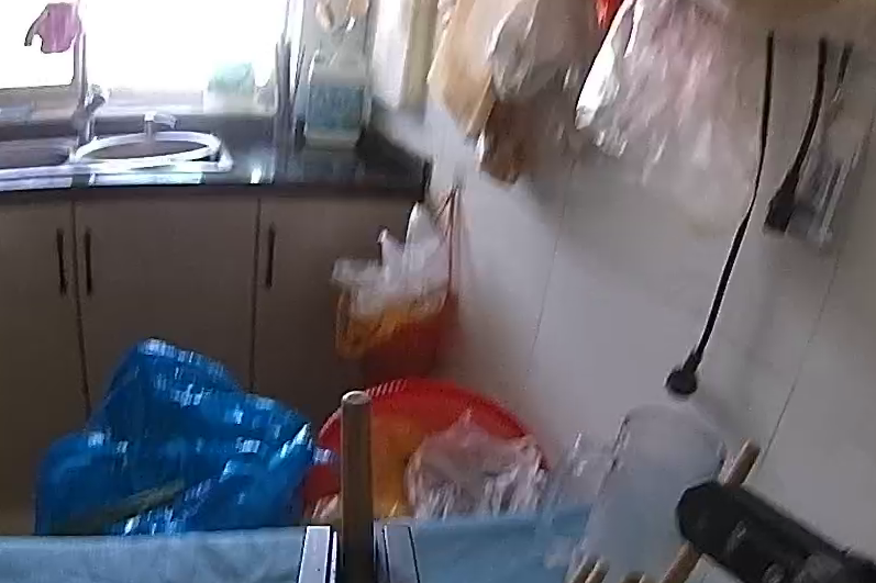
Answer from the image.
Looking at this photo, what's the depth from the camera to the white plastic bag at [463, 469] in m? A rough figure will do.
0.90
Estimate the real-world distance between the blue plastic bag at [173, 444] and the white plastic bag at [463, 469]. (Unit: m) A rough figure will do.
0.38
